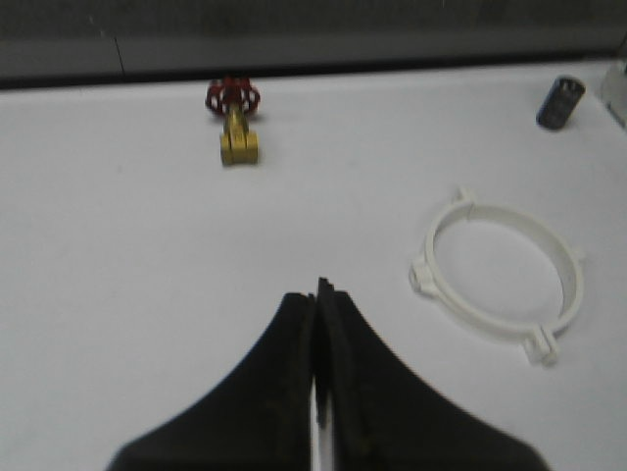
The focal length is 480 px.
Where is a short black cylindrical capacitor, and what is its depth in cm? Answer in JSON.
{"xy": [566, 90], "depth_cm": 47.6}
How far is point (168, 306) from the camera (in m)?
0.356
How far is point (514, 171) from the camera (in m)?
0.475
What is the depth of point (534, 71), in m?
0.582
